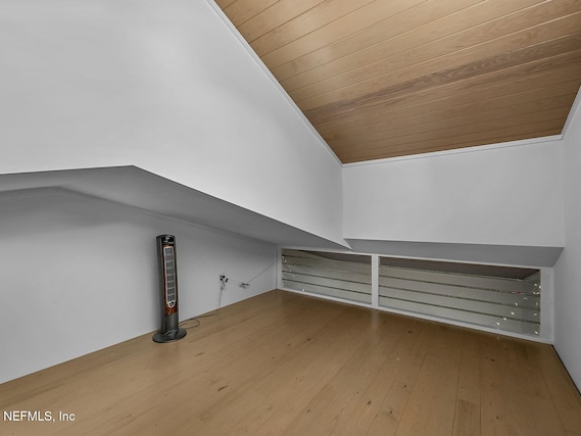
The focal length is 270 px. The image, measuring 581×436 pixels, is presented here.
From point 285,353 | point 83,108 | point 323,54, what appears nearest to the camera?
point 83,108

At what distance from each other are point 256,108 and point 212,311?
2295 mm

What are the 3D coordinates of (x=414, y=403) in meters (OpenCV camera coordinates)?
(0.73, 1.11, 1.61)

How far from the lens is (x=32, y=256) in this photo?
1939mm

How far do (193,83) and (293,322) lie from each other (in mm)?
2362

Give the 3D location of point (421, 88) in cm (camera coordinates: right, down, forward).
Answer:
(92, -91, 191)

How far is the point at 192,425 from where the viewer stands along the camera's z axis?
4.74 feet

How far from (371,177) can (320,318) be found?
5.36 ft

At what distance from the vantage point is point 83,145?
1285 millimetres

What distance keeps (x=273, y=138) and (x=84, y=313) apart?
2.09 m

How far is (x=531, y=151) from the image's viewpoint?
215cm

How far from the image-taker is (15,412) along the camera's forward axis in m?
1.55

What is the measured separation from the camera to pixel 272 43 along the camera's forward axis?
6.22 ft

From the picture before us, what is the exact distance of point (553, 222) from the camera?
207 centimetres

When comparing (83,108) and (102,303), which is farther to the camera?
(102,303)

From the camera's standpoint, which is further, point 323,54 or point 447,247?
point 447,247

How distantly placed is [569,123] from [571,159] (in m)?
0.26

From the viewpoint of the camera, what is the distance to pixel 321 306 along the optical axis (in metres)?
3.32

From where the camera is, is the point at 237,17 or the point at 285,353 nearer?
the point at 237,17

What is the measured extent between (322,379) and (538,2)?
2.42 m

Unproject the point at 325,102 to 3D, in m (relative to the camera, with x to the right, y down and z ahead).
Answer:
(0.29, -0.96, 2.26)

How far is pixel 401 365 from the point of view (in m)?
2.04

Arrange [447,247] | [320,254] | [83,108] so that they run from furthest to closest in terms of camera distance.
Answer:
[320,254], [447,247], [83,108]
